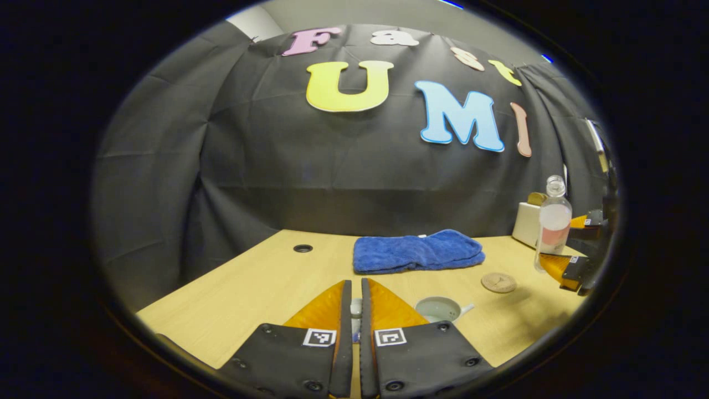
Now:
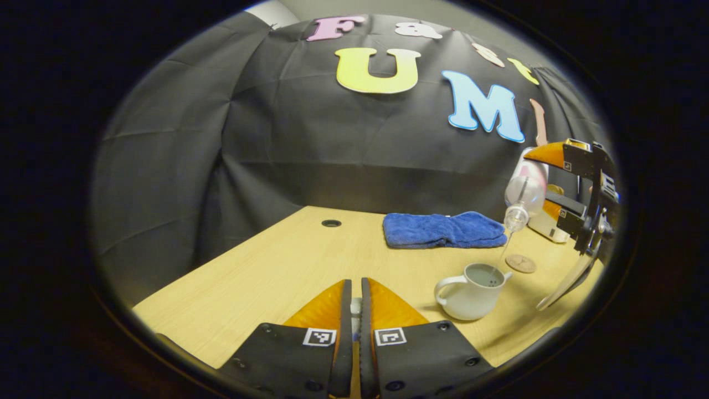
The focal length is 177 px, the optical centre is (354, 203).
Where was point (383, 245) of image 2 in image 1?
[350, 271]
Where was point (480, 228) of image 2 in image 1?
[455, 248]
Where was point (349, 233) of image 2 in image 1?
[319, 258]
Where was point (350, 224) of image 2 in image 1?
[321, 249]
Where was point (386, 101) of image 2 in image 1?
[356, 119]
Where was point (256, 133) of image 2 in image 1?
[231, 156]
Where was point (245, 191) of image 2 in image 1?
[223, 214]
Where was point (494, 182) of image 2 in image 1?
[472, 196]
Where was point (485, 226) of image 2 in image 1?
[461, 245]
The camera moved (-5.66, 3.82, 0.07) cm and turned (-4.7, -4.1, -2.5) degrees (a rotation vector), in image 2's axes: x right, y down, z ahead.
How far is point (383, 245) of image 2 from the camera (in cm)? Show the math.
Same point in image 1: (350, 271)
Lens distortion: too large to triangulate
Estimated depth ≈ 39.8 cm
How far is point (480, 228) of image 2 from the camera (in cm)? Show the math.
Same point in image 1: (455, 248)
Lens distortion: too large to triangulate
Estimated depth ≈ 41.5 cm
